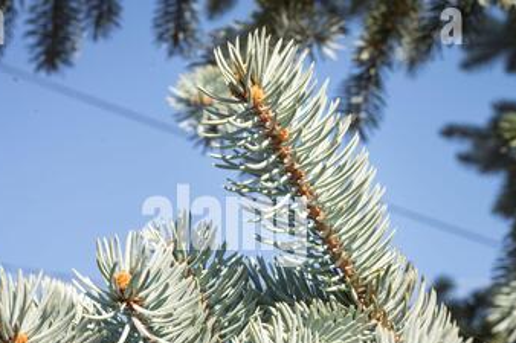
1. In the real world, how wide is the pine branch at 301,168 in inches? Just the number.
1.9
